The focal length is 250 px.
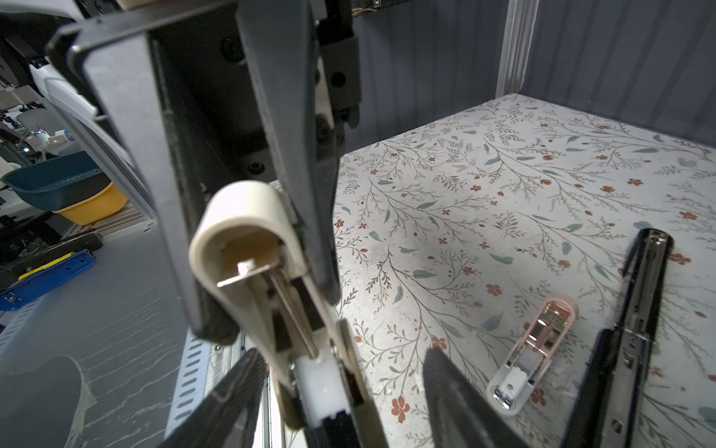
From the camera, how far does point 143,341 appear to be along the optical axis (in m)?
0.364

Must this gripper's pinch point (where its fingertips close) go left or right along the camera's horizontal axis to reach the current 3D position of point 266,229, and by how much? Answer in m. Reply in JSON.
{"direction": "left", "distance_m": 0.016}

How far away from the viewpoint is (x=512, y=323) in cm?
27.4

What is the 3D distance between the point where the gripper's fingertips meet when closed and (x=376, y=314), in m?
0.235

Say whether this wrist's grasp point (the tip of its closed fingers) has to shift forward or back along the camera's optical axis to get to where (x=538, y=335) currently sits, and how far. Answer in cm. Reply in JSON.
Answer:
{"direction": "forward", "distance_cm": 13.2}

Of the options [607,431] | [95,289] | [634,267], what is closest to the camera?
[607,431]

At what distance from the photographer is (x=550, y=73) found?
62.8 cm

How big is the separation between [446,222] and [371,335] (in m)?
0.209

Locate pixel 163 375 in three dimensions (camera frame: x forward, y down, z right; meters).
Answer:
(0.319, 0.188, -0.230)

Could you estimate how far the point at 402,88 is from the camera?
65.9 cm

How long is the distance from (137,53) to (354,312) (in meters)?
0.310

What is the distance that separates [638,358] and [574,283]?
9.3 cm

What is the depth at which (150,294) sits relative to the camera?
434 millimetres

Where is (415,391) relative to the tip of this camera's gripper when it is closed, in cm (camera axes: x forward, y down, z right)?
(15.5, 11.1, 7.2)

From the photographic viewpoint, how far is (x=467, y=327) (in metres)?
0.281

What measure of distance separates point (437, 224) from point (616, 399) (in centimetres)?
25.0

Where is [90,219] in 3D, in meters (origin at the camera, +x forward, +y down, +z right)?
(0.681, 0.004, -0.691)

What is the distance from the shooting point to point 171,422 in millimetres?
277

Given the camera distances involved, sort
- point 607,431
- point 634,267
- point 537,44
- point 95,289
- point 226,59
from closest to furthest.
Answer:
point 226,59
point 607,431
point 634,267
point 95,289
point 537,44

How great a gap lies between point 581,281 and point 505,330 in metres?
0.111

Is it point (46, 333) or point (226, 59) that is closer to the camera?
point (226, 59)

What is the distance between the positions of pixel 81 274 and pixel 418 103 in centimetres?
87.2

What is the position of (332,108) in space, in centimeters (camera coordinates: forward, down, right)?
(11.6, -4.7, -0.6)

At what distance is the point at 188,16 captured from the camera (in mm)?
72

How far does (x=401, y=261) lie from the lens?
0.369 m

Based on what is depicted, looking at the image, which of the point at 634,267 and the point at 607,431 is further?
the point at 634,267

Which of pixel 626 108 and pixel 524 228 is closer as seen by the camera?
pixel 524 228
